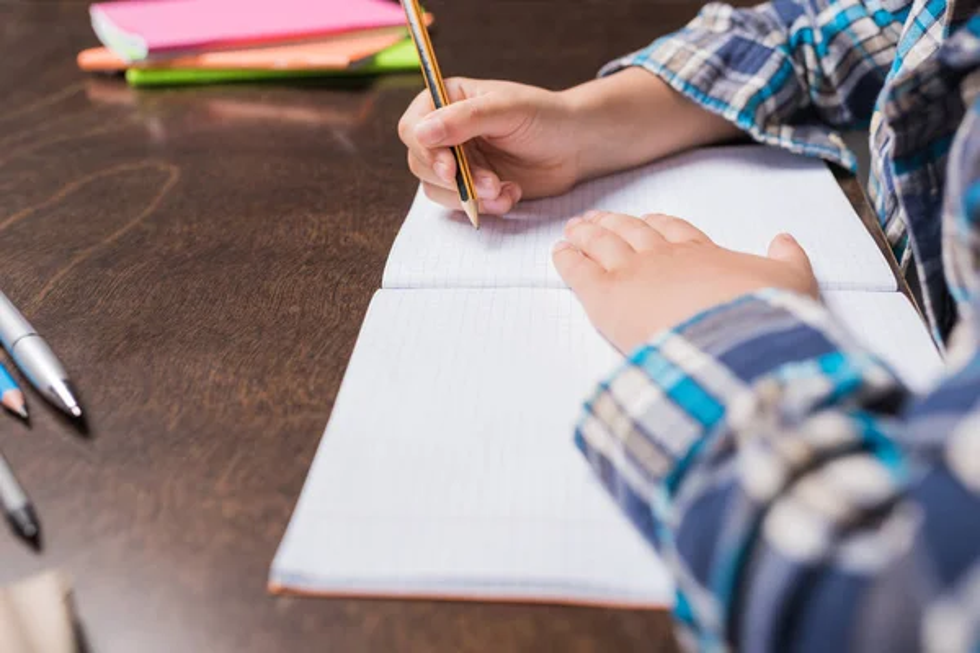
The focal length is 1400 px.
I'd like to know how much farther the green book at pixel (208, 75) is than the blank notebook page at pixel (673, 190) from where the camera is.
15.2 centimetres

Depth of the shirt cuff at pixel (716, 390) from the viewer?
47.6 centimetres

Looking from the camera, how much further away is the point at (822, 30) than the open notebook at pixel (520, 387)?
19.0 centimetres

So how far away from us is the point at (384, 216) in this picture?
65.8 centimetres

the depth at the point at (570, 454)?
50.0 centimetres

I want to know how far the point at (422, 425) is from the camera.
51.7 centimetres

